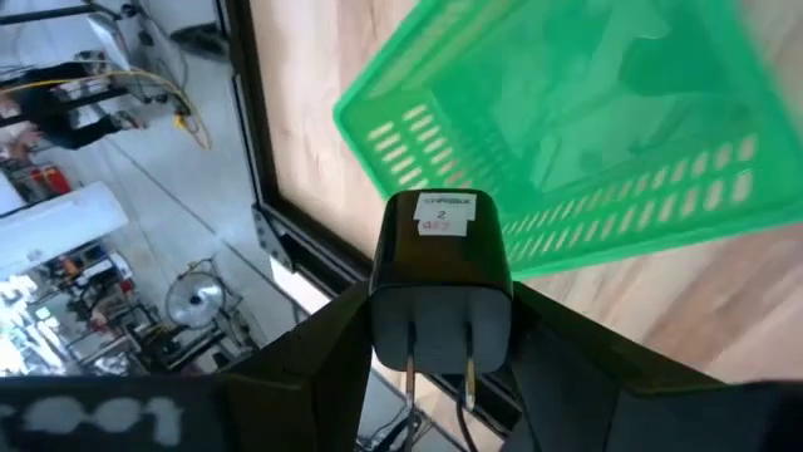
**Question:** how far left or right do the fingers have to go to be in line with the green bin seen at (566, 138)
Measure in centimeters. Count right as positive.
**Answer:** 7

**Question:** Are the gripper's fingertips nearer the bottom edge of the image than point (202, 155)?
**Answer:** Yes.

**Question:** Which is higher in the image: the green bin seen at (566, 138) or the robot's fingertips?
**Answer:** The green bin seen at (566, 138).

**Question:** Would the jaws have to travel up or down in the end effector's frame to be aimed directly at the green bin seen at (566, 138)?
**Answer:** up

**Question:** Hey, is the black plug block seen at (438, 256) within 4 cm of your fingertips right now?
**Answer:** Yes.

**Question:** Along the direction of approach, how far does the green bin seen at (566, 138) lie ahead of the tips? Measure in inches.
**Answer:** 4

